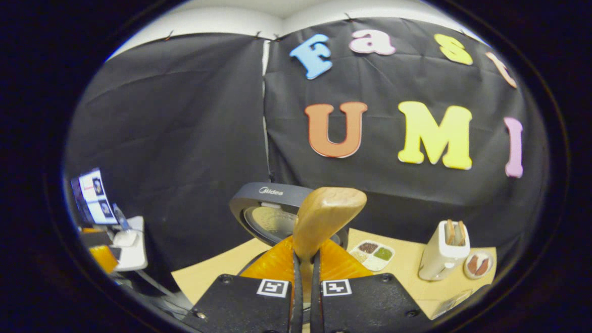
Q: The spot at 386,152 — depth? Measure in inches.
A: 26.1 inches.
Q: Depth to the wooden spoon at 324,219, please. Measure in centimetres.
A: 8.2 centimetres.
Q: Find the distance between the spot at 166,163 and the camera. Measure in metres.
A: 0.781 metres.
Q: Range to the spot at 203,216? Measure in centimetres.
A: 92.5 centimetres.
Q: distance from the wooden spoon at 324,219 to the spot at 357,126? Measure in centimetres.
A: 72.4 centimetres.
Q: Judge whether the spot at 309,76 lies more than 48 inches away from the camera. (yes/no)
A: No.
